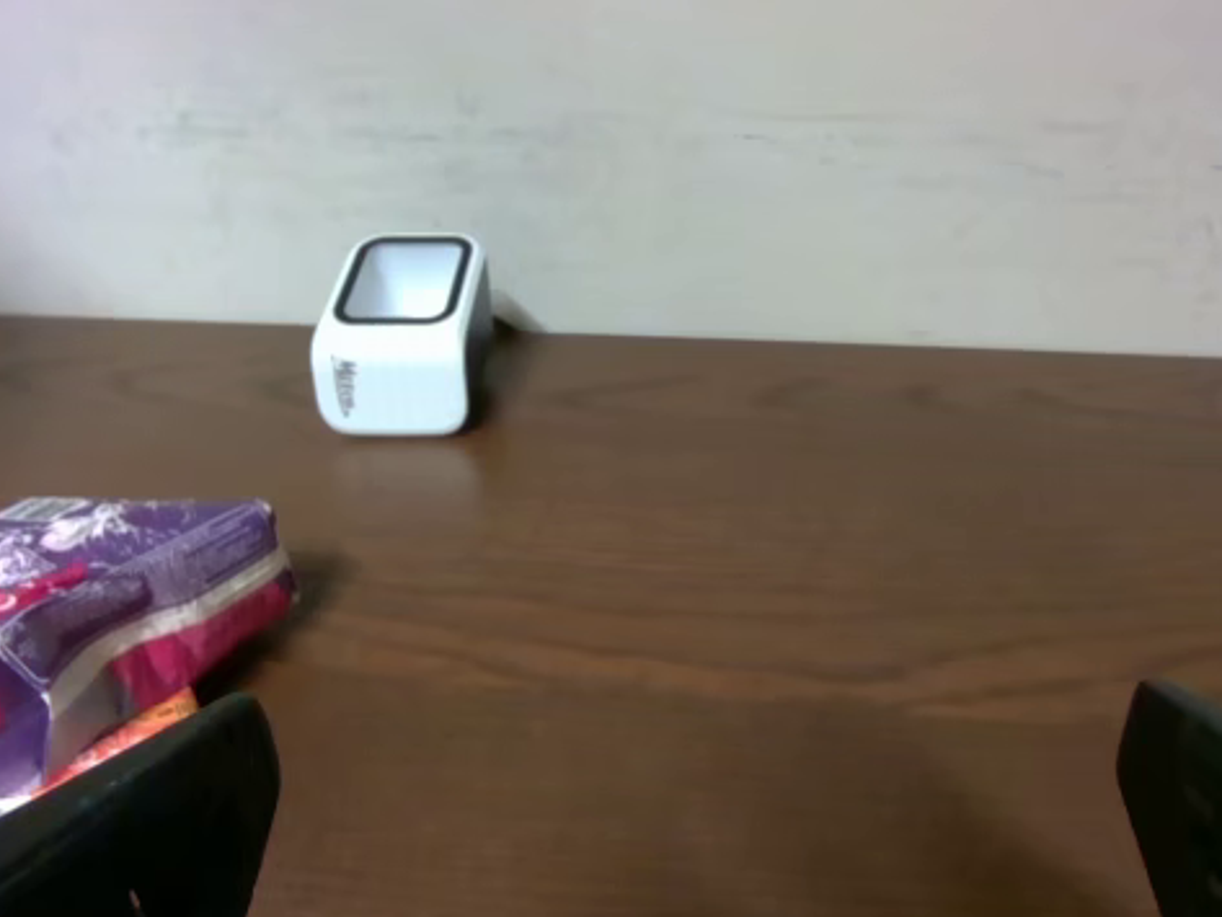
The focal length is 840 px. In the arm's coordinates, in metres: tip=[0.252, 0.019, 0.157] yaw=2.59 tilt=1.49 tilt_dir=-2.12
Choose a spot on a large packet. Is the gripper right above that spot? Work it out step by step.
Large packet: at (52, 618)
Where the gripper would land: below the picture
Error right in the picture ≈ -0.193 m
Error up in the picture ≈ 0.128 m
Picture right, in the arm's axes = (cos(yaw), sin(yaw)) = (cos(2.59), sin(2.59)) = (-0.852, 0.524)
Picture up, in the arm's axes = (-sin(yaw), cos(yaw)) = (-0.524, -0.852)
Move = error right · picture right + error up · picture up = -0.193 · (-0.852, 0.524) + 0.128 · (-0.524, -0.852) = (0.097, -0.210) m
New position = tip + move = (0.252, 0.019) + (0.097, -0.210) = (0.349, -0.191) m
Distance to move = √(0.097² + (-0.210)²) = 0.231 m
Lined up (within 0.02 m)? 0.231 ≥ 0.02, so no
